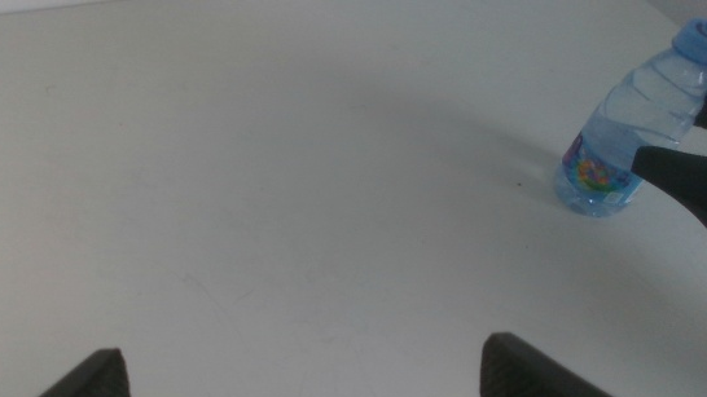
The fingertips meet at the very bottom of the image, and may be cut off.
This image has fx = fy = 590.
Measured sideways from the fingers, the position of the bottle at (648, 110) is 24.2 cm right.
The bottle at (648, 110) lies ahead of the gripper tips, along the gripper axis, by 30.9 cm.
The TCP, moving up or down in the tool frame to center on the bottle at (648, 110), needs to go 0.6 cm up.
